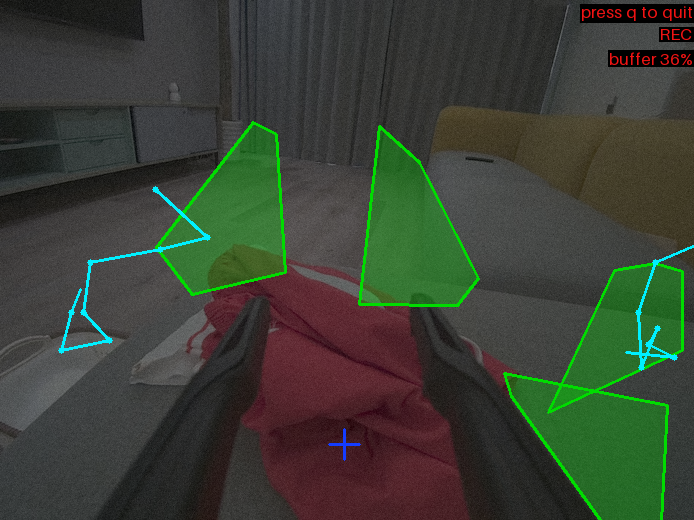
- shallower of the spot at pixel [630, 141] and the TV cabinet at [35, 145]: the spot at pixel [630, 141]
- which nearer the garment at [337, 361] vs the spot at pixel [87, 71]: the garment at [337, 361]
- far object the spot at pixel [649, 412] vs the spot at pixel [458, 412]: the spot at pixel [649, 412]
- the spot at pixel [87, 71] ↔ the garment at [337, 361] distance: 2.71 metres
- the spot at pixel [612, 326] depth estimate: 0.43 metres
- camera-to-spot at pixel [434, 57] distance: 3.42 metres
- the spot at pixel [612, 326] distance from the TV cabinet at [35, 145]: 2.13 metres
